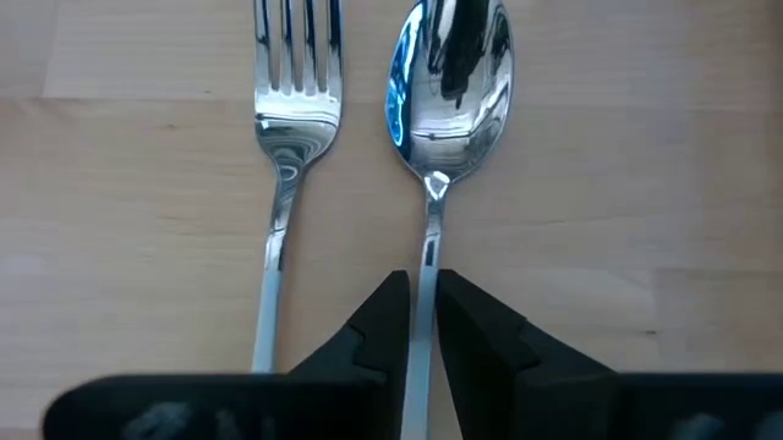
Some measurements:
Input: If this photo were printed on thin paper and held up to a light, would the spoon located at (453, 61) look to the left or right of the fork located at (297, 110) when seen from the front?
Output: Right
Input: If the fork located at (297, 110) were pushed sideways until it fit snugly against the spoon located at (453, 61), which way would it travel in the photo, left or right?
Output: Right
